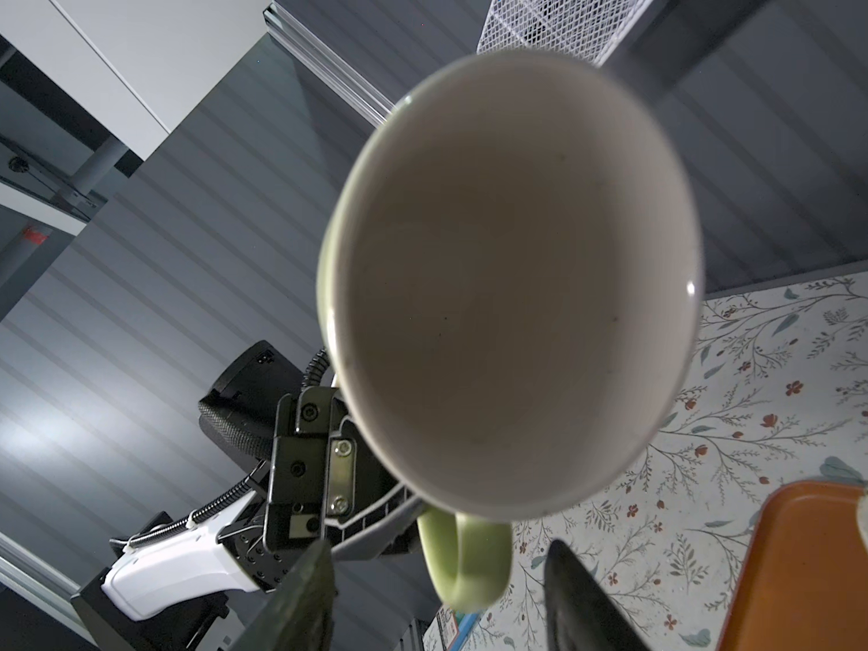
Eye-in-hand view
**How do I get my jaws over to the green handle? Need all three directions.**
0.008 m right / 0.004 m up / 0.001 m forward

